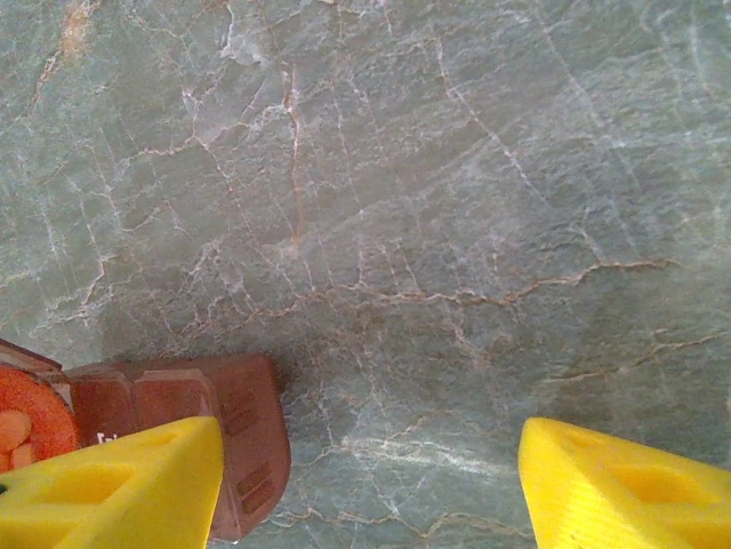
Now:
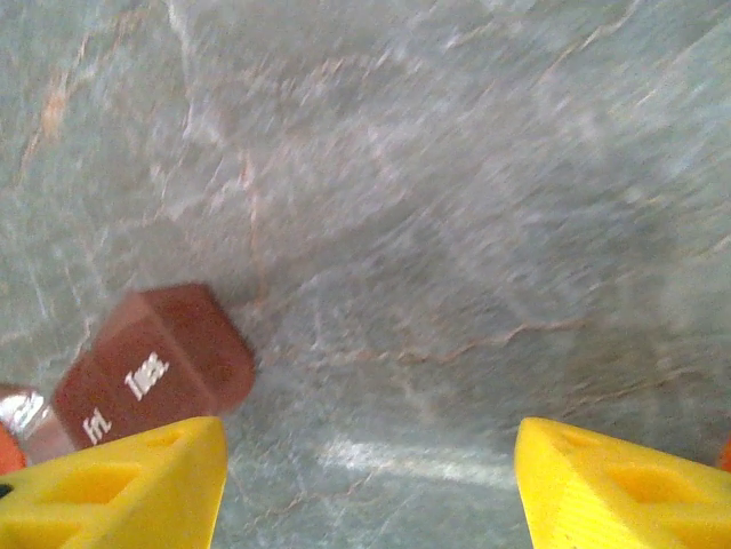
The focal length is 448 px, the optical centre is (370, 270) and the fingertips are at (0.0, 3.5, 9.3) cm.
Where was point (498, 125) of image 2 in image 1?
[589, 37]
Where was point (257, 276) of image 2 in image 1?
[296, 209]
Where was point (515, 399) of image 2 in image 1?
[583, 345]
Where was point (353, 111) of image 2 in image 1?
[419, 24]
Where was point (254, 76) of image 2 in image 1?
out of view
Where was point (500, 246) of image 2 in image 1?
[578, 175]
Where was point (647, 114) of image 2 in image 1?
out of view
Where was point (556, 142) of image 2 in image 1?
[659, 54]
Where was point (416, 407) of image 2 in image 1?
[467, 353]
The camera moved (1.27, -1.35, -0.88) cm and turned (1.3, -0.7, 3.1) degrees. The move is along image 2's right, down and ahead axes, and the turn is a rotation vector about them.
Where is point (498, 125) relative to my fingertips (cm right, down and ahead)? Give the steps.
In image 1: (589, 37)
Lens distortion: small
With the camera's turn undone = (589, 37) rotated by (-1.3, 0.7, -3.1) degrees = (581, 37)
Shift in y = 37 − 125 = -88 px
Pixels from centre = 37 − 270 = -233 px
Depth = (focal length × move down − pixels from centre × move ahead) ÷ shift = (448 × (-1.35) − (-233) × (-0.88)) ÷ (-88) = (-604.8 − 205.04) ÷ (-88) = -809.84 ÷ (-88) = 9.2 cm
Right of the camera = (x − centre x) × depth ÷ focal length = (498 − 370) × 9.2 ÷ 448 = 2.6 cm
Down from the camera = (y − centre y) × depth ÷ focal length = (125 − 270) × 9.2 ÷ 448 = -3.0 cm
Offset = (right, down, depth) − fingertips = (2.6, -3.0, 9.2) − (0.0, 3.5, 9.3) = (2.6, -6.5, -0.1) cm
If I closed now, would that point be between the fingertips? no
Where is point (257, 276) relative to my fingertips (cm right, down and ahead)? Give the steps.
In image 1: (296, 209)
Lens distortion: small
With the camera's turn undone = (296, 209) rotated by (-1.3, 0.7, -3.1) degrees = (299, 223)
Shift in y = 223 − 276 = -53 px
Pixels from centre = 223 − 270 = -47 px
Depth = (focal length × move down − pixels from centre × move ahead) ÷ shift = (448 × (-1.35) − (-47) × (-0.88)) ÷ (-53) = (-604.8 − 41.36) ÷ (-53) = -646.16 ÷ (-53) = 12.2 cm
Right of the camera = (x − centre x) × depth ÷ focal length = (257 − 370) × 12.2 ÷ 448 = -3.1 cm
Down from the camera = (y − centre y) × depth ÷ focal length = (276 − 270) × 12.2 ÷ 448 = 0.2 cm
Offset = (right, down, depth) − fingertips = (-3.1, 0.2, 12.2) − (0.0, 3.5, 9.3) = (-3.1, -3.3, 2.9) cm
If I closed now, would that point be between the fingertips? no
